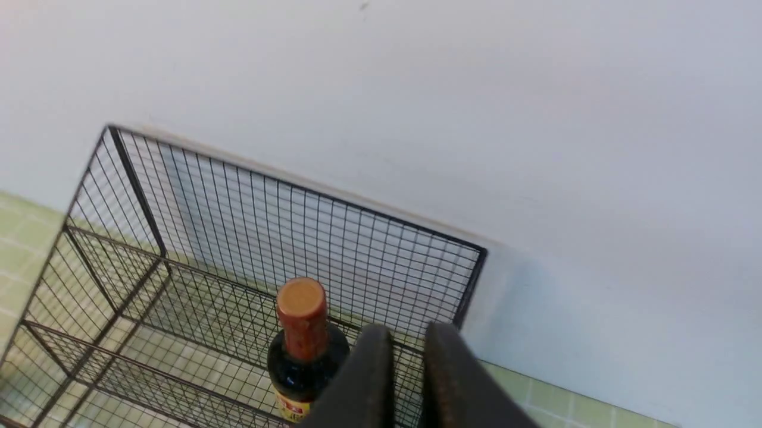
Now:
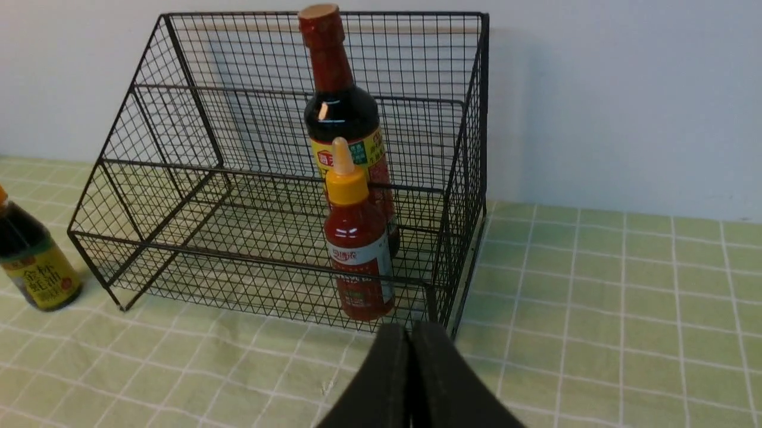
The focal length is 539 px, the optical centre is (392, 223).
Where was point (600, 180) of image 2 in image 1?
[560, 364]
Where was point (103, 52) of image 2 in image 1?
[31, 130]
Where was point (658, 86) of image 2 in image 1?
[639, 324]
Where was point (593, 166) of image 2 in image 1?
[557, 353]
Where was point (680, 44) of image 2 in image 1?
[670, 306]
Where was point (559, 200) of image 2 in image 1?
[516, 365]
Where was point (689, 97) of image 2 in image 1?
[664, 339]
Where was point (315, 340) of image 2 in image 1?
out of view
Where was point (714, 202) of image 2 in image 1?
[661, 404]
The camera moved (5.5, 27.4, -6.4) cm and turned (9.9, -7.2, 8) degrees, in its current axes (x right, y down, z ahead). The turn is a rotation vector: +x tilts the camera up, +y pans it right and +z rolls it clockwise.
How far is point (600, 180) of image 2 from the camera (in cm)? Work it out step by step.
Match in image 1: (560, 364)
Lens distortion: small
Without the rotation = (560, 364) rotated by (-9.9, 7.2, -8) degrees = (678, 446)
Parallax in y = 446 - 180 = 266 px
Pixels from centre = 446 - 223 = 223 px
Depth = (focal length * move down - pixels from centre * move ahead) / parallax = (539 * 27.4 - 223 * (-6.4)) / 266 = (14768.6 - (-1427.2)) / 266 = 16195.8 / 266 = 60.9 cm
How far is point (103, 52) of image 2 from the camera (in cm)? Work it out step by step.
Match in image 1: (31, 130)
Lens distortion: small
Without the rotation = (31, 130) rotated by (-9.9, 7.2, -8) degrees = (122, 270)
Parallax in y = 270 - 52 = 218 px
Pixels from centre = 270 - 223 = 47 px
Depth = (focal length * move down - pixels from centre * move ahead) / parallax = (539 * 27.4 - 47 * (-6.4)) / 218 = (14768.6 - (-300.8)) / 218 = 15069.4 / 218 = 69.1 cm
